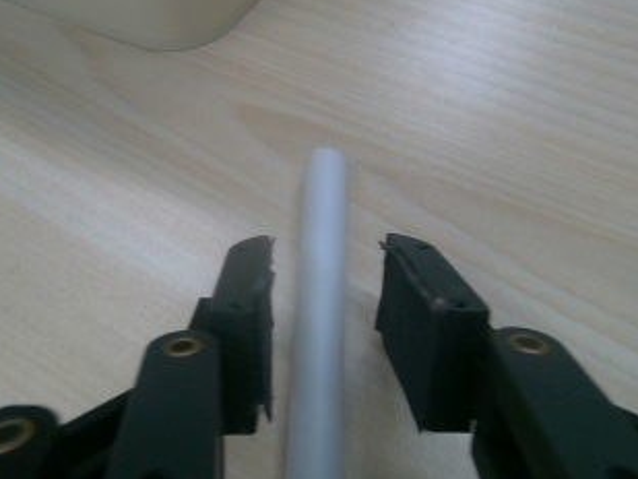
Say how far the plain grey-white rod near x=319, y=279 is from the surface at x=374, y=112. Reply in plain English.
My estimate is 6.6cm.
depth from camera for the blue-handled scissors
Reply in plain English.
I don't see the blue-handled scissors anywhere in the frame.
